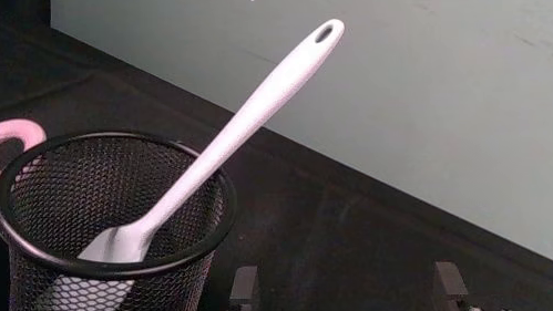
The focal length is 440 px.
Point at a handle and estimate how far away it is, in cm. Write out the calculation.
Location: (298, 66)
Edges: (138, 231), (342, 23)
Size in the image = √((342 − 138)² + (231 − 23)²) = 291 px
True size ≈ 13.5 cm
Depth = focal length × true size ÷ size in the image = 440 × 13.5 ÷ 291 = 20.4 cm
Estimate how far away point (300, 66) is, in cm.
19.9
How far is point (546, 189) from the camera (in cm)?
68.9
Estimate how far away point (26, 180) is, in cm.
18.3
